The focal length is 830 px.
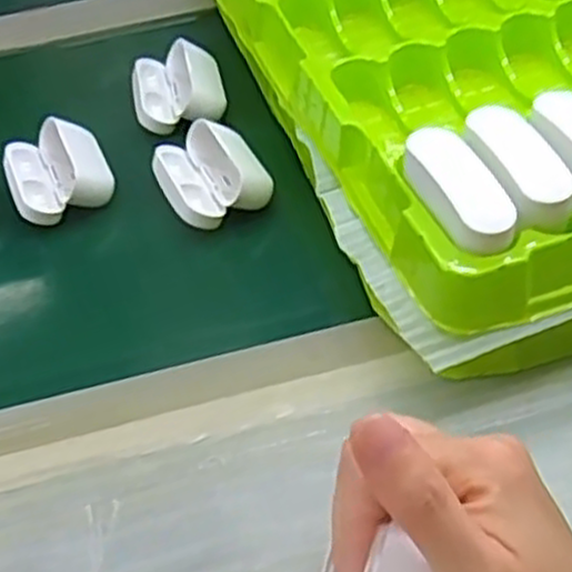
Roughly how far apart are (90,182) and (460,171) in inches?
8.54

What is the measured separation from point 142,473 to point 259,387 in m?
0.065

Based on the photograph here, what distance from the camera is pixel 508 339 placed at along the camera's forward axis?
33.4 cm

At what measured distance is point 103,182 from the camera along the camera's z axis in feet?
1.517

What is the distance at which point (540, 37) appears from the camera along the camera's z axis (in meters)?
0.433

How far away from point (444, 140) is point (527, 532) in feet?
0.582

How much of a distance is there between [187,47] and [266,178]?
0.123 m

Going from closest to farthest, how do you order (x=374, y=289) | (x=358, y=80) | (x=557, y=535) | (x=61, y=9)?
(x=557, y=535)
(x=374, y=289)
(x=358, y=80)
(x=61, y=9)

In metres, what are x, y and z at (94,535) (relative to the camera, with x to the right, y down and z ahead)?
(-0.076, 0.099, 0.325)

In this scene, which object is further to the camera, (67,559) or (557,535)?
(67,559)

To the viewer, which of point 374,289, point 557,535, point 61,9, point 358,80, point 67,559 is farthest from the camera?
point 61,9

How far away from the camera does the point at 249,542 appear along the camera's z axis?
316mm

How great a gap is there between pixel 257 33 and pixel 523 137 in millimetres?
190

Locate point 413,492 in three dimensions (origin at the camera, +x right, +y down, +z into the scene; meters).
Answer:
(0.033, 0.053, 0.210)

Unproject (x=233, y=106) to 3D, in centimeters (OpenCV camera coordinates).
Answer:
(-3.2, -10.9, 50.7)

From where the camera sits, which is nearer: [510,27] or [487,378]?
[487,378]

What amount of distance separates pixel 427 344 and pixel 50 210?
229 millimetres

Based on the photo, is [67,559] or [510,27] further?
[510,27]

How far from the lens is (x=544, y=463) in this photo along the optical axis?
12.93 inches

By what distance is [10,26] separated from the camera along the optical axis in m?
0.621

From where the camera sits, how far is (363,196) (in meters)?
0.382

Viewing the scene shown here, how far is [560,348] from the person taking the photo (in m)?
0.362

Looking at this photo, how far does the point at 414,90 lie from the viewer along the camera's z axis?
431 mm
